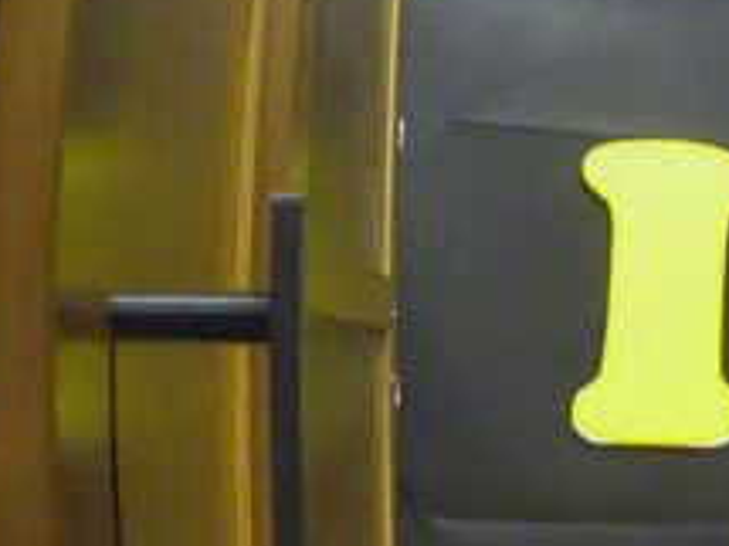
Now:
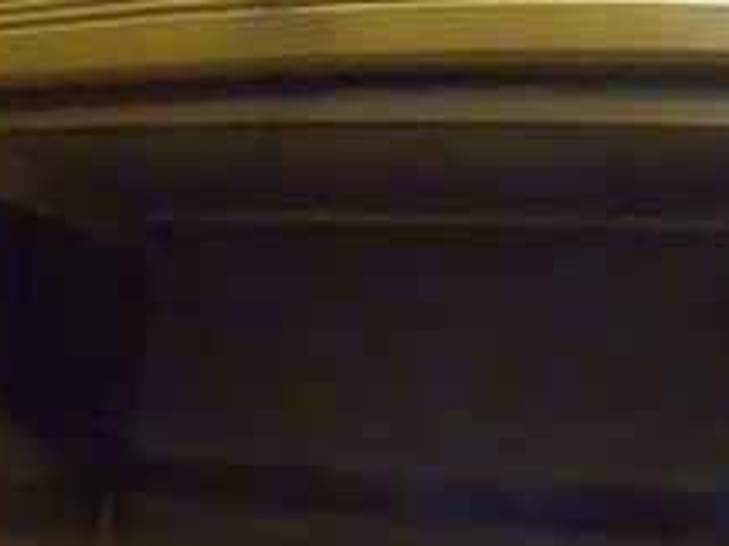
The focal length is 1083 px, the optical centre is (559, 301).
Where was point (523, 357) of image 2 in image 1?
hidden
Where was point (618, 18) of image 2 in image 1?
out of view
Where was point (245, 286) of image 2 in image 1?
out of view
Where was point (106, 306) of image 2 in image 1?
out of view
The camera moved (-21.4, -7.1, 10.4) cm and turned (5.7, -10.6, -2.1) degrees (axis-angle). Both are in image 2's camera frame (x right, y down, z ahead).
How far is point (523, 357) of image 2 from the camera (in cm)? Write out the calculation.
Same point in image 1: hidden, so can't triangulate
Estimated depth ≈ 68.1 cm
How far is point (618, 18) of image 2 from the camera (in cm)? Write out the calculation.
Same point in image 1: out of view, so can't triangulate
Estimated depth ≈ 36.2 cm
